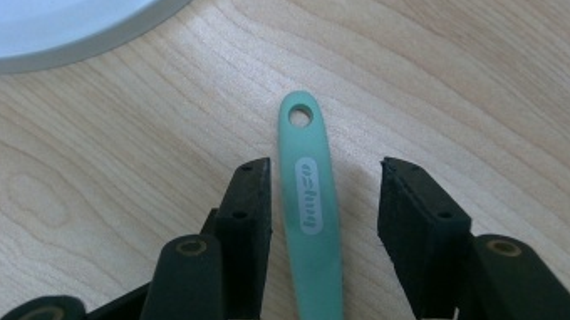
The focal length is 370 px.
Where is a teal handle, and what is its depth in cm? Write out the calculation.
Position in the image: (310, 205)
Edges: (287, 231), (337, 226)
Size in pixels = sqrt((337 - 287)^2 + (231 - 226)^2) = 50 px
Physical size ≈ 1.6 cm
Distance from the camera = focal length * physical size / size in pixels = 370 * 1.6 / 50 = 11.8 cm
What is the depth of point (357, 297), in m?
0.125
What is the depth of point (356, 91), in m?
0.128
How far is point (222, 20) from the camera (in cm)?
12.8
